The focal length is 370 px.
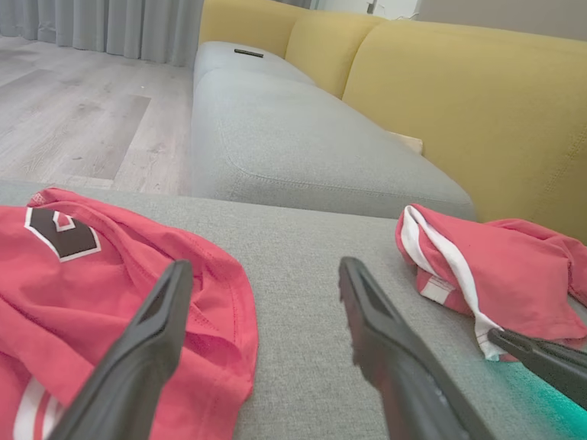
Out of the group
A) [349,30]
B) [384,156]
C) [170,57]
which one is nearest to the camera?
[384,156]

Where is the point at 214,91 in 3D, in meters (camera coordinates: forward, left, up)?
(1.163, 0.247, 0.401)

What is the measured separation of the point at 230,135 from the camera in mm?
782

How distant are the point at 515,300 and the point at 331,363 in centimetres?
16.6

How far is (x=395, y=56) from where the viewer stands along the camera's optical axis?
4.328 feet

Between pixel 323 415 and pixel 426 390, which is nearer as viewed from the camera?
pixel 426 390

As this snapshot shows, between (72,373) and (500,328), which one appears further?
(500,328)

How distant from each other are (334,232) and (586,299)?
0.267 meters

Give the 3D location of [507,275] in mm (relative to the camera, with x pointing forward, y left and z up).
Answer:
(319, -177, -47)

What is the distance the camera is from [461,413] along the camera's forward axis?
6.1 cm

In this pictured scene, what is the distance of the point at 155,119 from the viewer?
1.874 metres

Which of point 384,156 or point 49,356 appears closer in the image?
point 49,356

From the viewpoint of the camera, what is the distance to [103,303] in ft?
0.707

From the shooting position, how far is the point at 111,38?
3.207m

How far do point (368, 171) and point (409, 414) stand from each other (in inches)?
27.79

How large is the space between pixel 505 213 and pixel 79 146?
54.89 inches

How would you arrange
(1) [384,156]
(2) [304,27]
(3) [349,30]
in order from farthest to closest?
1. (2) [304,27]
2. (3) [349,30]
3. (1) [384,156]

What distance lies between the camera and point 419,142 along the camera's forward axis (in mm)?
1098

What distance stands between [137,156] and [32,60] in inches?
68.66

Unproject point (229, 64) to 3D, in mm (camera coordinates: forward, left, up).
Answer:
(1589, 272, 658)

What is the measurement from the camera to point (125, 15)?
3.155m

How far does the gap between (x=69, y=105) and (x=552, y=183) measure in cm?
193.8

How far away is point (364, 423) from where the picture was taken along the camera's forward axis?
215mm
